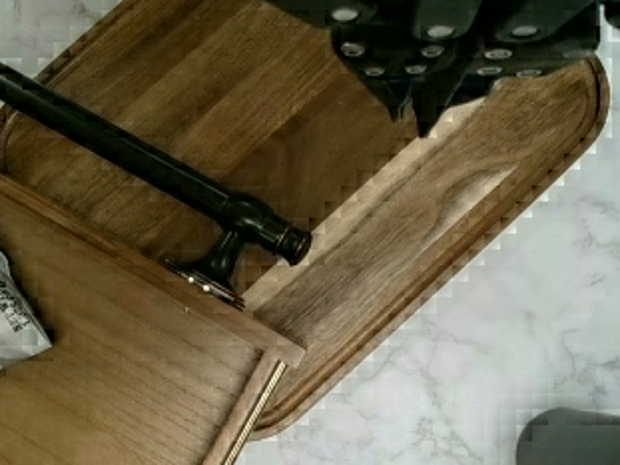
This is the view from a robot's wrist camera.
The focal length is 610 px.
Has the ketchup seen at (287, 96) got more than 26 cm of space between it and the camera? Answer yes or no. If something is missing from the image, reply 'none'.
none

What depth does the camera see the tray seen at (461, 194) at (cm)? Tell me briefly. If something is missing from the image, reply 'none'.
44.4 cm, roughly.

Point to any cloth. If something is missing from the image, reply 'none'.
none

